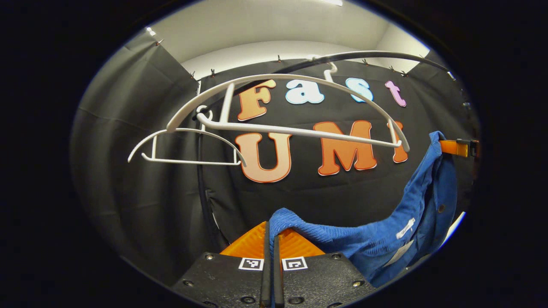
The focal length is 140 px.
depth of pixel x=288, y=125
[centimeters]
69.7 cm
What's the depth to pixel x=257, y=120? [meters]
0.723 m
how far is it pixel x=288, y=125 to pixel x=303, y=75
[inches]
16.9 in
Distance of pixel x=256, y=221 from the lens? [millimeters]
702 mm
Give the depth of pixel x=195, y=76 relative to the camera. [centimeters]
80.9 cm
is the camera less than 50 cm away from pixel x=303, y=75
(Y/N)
N
